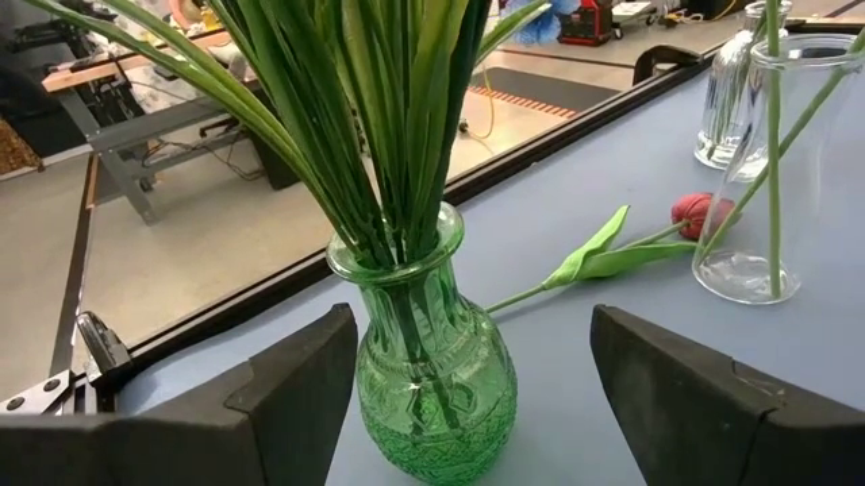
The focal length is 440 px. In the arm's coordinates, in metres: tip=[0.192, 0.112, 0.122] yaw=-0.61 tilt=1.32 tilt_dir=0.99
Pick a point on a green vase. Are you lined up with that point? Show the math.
Green vase: pixel (426, 365)
Going straight down, the gripper lands: below the picture
Gap right in the picture ≈ -0.021 m
Gap up in the picture ≈ 0.030 m
Picture right, in the arm's axes = (cos(yaw), sin(yaw)) = (cos(-0.61), sin(-0.61)) = (0.820, -0.573)
Picture up, in the arm's axes = (-sin(yaw), cos(yaw)) = (0.573, 0.820)
Move = gap right · picture right + gap up · picture up = -0.021 · (0.820, -0.573) + 0.030 · (0.573, 0.820) = (0.000, 0.037) m
New position = tip + move = (0.192, 0.112) + (0.000, 0.037) = (0.192, 0.149) m
Distance to move = √(0.000² + 0.037²) = 0.037 m
Lined up (within 0.02 m)? 0.037 ≥ 0.02, so no
